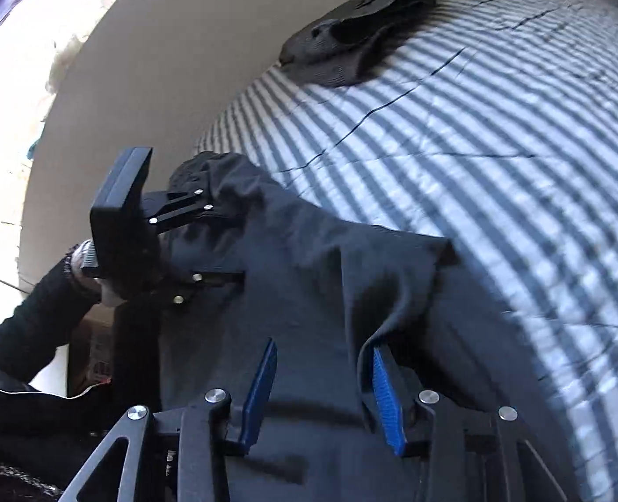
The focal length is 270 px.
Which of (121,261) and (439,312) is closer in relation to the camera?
(439,312)

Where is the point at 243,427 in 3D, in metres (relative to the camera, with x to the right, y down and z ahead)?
(-0.019, 0.049, 0.064)

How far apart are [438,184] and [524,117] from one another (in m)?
0.099

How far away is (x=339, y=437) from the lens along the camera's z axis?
0.122 m

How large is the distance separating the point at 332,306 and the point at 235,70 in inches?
24.23

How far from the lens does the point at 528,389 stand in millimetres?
81

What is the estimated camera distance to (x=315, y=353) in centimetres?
15.9

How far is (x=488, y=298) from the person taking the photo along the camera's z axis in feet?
0.373

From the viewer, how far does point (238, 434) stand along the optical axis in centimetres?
6.1

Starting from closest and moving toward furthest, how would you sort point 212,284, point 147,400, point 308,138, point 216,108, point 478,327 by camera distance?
1. point 478,327
2. point 212,284
3. point 308,138
4. point 147,400
5. point 216,108

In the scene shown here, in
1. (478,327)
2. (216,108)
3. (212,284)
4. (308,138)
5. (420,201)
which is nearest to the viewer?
(478,327)

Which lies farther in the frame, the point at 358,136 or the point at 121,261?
the point at 358,136

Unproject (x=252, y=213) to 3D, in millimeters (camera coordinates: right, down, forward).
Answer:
(-52, -35, 249)

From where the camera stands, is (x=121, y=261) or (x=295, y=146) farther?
(x=295, y=146)

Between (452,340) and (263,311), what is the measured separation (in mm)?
136

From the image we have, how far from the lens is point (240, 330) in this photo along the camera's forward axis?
0.670ft

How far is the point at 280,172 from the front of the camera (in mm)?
289

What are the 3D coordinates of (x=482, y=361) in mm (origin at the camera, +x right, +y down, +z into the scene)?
(79, 49, 98)

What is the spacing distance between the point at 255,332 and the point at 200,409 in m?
0.130

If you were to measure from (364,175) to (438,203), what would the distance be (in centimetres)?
6.9

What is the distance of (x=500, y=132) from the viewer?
14.9 cm

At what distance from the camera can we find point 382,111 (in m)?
0.231

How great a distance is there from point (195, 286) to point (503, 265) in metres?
0.229
